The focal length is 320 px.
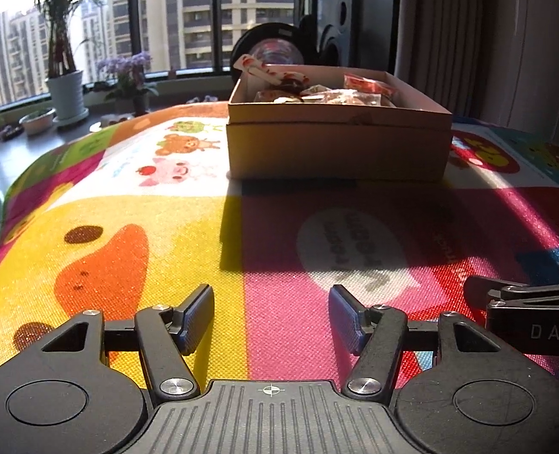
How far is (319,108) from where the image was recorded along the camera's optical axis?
0.766ft

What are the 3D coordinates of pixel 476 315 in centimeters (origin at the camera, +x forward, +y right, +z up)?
(15.1, 11.3, -5.1)

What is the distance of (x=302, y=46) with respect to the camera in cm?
154.3

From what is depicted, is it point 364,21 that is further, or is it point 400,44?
point 364,21

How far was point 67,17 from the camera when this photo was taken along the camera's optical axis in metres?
1.641

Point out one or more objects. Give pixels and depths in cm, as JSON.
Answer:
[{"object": "mat", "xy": [167, 208], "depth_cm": 22.6}, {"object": "box", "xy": [338, 145], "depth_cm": 25.1}]

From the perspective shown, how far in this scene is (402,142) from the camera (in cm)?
25.0

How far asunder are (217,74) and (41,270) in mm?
2529

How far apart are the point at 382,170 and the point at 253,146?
0.371 ft

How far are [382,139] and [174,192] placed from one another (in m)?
0.176

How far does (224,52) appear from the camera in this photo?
90.58 inches

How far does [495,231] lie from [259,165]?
20.6 centimetres

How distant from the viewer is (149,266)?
177 millimetres

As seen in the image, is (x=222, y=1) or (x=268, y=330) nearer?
(x=268, y=330)

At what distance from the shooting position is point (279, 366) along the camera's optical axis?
0.136 m

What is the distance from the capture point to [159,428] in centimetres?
4.6

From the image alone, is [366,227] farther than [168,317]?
Yes

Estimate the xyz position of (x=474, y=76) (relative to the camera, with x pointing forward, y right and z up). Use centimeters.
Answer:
(75.4, 59.7, 45.1)
